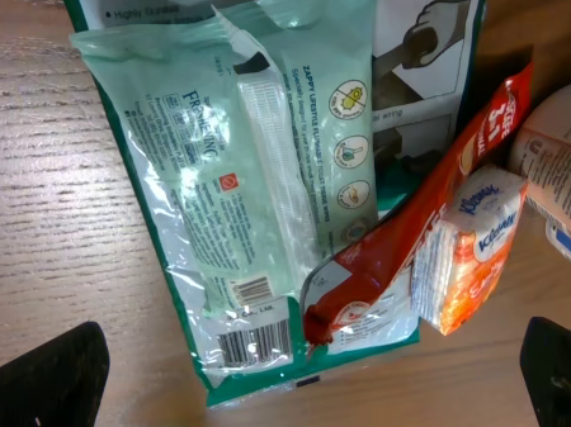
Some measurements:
[request] Relative to where the hand is now, is the red packet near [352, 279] left or right?
(1) left
(2) right
[reply] (2)
[request] Please report the distance between the fingertips and the white barcode strip near [255, 346].
(1) 0.132 meters
(2) 0.189 meters
[reply] (1)
[request] How far ahead of the fingertips is the red packet, measured along the gripper's pointing direction?
(1) 0.013 meters
(2) 0.025 meters
(3) 0.048 meters
(4) 0.007 meters
[reply] (3)
